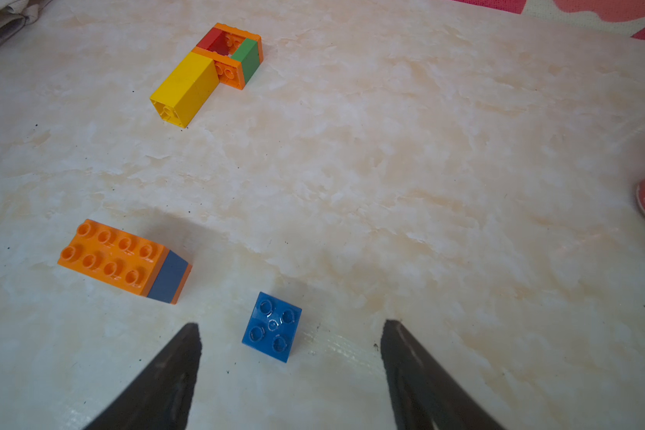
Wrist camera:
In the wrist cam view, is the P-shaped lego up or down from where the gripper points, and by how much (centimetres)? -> 6.8 up
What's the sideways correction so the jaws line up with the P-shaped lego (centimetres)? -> 9.7 to the left
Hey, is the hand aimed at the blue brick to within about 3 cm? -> nope
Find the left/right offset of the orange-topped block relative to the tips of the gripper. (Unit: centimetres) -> 11.4 to the left
